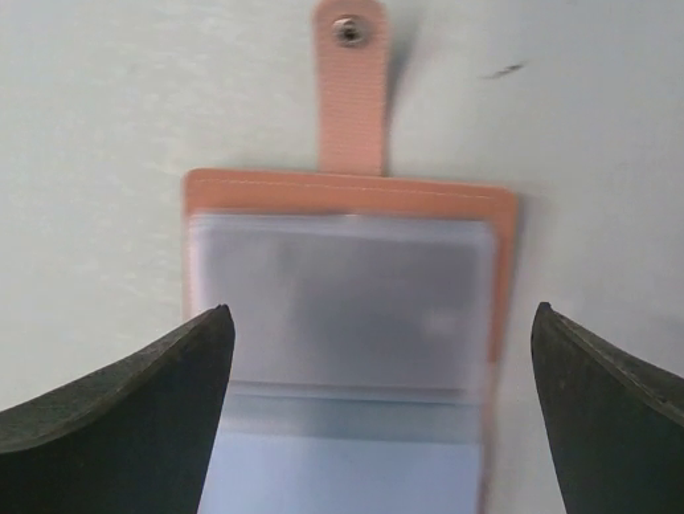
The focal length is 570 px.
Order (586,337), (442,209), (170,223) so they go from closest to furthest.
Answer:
(586,337) < (442,209) < (170,223)

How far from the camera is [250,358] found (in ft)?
0.611

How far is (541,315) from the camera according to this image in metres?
0.143

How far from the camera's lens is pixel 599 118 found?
0.175 metres

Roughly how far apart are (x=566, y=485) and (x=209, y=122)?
150 millimetres

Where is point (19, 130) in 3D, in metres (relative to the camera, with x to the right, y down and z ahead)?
(-0.109, -0.043, 0.200)

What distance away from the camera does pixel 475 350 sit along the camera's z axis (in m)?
0.181

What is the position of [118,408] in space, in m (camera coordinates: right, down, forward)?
(-0.033, 0.023, 0.088)

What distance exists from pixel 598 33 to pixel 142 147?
0.499 ft

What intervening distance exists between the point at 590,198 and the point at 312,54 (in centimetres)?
10.1

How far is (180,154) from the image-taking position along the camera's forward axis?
194 mm

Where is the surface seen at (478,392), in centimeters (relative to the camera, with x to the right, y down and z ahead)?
(4.6, 4.6, 18.9)

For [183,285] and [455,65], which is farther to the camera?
[183,285]

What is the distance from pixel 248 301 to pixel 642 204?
0.130 meters

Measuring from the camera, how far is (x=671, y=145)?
17.4cm

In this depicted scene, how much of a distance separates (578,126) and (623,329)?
0.227 feet

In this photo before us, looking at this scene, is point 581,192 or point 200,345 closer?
point 200,345

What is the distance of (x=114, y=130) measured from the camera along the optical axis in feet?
0.643

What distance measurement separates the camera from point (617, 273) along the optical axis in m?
0.182

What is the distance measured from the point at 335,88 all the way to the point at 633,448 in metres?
0.131

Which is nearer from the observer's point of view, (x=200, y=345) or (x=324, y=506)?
(x=200, y=345)

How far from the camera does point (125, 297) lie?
0.672 ft

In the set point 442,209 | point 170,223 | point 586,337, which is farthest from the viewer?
point 170,223
